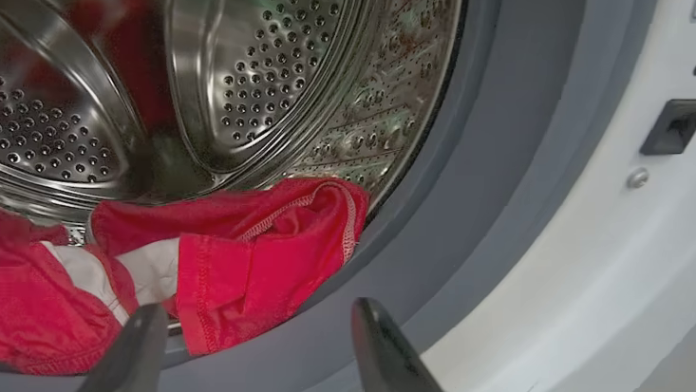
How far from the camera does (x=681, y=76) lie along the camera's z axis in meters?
0.17

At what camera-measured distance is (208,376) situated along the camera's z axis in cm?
21.7

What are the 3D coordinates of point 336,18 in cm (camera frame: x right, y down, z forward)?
(-1.1, -15.5, 42.2)

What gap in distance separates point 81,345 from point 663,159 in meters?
0.26

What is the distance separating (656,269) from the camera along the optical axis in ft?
0.72

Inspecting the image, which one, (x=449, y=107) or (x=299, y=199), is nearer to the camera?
(x=449, y=107)

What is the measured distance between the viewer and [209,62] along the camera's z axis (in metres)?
0.40

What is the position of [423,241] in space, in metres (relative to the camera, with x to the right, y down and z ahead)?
(0.031, 0.020, 0.202)

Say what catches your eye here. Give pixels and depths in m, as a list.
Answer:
- clothes [140, 273]: 0.246 m

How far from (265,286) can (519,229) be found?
0.388 feet

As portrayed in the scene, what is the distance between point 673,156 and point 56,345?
0.27 m

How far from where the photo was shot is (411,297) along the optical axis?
7.84 inches

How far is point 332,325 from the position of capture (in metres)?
0.22

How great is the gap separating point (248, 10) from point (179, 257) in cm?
24.7

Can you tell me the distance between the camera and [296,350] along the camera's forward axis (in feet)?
0.72

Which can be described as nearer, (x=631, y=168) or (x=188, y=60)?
(x=631, y=168)

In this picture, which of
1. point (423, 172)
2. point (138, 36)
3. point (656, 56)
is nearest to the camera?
point (656, 56)

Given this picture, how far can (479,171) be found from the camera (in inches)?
7.16
